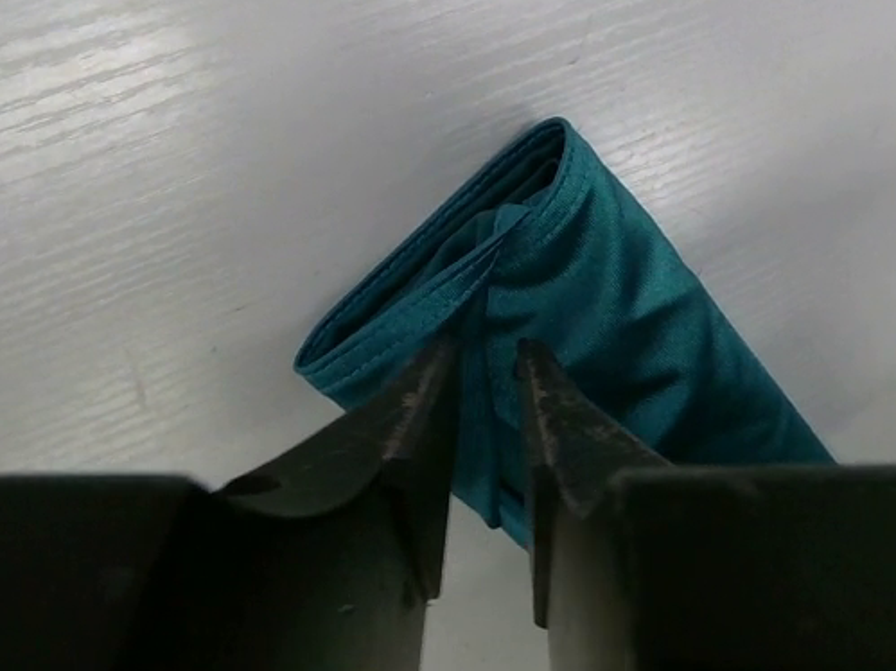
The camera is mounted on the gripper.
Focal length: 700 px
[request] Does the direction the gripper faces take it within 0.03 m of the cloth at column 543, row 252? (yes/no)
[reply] yes
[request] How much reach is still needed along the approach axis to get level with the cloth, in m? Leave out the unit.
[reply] 0.023
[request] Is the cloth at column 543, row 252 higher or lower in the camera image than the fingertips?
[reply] higher
